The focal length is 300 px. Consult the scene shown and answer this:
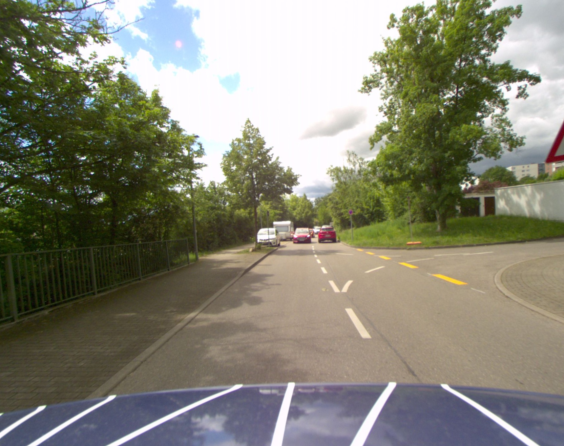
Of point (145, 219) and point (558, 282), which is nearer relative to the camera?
point (558, 282)

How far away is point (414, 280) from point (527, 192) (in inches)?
731

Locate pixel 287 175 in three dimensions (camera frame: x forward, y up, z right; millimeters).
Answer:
(19814, 3113, 389)

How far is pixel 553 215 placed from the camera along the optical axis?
1880 centimetres

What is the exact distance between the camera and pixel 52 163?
25.2ft

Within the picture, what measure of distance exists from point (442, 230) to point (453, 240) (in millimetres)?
3227

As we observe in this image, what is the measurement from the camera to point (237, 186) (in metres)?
20.2

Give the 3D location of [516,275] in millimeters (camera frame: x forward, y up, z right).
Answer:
(7671, -1398, 6244)

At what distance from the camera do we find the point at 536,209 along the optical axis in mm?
19789

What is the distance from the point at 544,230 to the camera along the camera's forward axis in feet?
54.6

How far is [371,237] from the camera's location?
2439cm

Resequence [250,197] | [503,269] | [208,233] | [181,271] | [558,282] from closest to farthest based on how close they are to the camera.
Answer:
[558,282] → [503,269] → [181,271] → [250,197] → [208,233]

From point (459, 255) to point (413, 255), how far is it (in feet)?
6.48

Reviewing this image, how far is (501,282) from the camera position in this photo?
711 centimetres

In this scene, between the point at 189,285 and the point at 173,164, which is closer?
the point at 189,285

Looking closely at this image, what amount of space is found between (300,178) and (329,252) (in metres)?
5.26

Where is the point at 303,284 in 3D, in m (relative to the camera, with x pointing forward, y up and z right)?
(8.55, -1.77, 0.63)

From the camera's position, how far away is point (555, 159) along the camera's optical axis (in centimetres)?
392

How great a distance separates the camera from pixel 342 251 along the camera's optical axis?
60.5 feet

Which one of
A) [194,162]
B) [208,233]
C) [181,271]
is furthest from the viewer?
[208,233]

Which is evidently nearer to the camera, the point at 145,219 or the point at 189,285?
the point at 189,285

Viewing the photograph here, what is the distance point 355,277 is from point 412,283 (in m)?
1.80

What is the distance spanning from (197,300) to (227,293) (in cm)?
92
